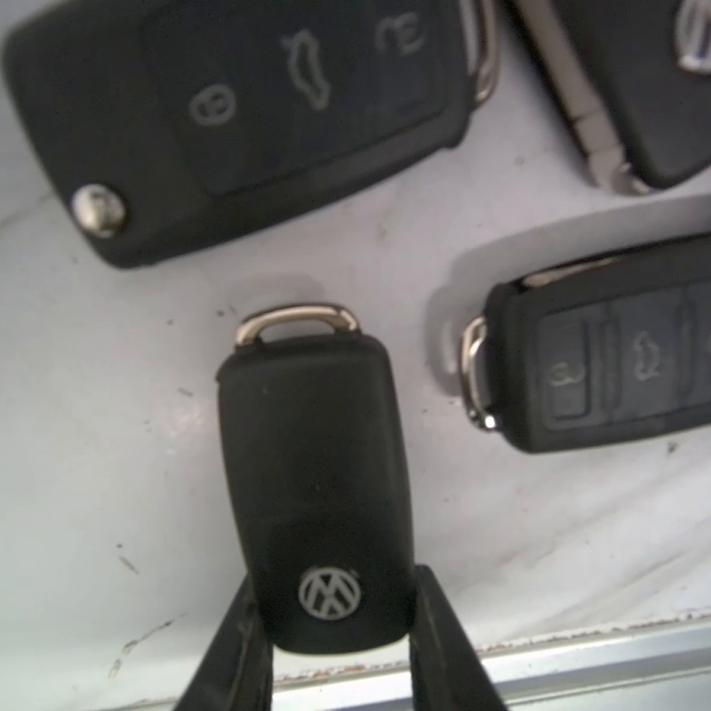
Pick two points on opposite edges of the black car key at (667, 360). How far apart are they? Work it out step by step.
Real size ≈ 3.1 cm
Edge pixels: (643, 249), (682, 429)
Size in pixels = √((682 − 643)² + (429 − 249)²) = 184 px
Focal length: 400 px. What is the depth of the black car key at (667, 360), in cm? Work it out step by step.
Distance = focal length × real size ÷ size in pixels = 400 × 3.1 ÷ 184 = 6.7 cm
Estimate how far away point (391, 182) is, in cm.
6.9
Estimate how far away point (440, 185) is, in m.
0.070
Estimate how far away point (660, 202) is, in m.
0.073
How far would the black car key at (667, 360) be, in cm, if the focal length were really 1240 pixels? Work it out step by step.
Distance = focal length × real size ÷ size in pixels = 1240 × 3.1 ÷ 184 = 20.9 cm
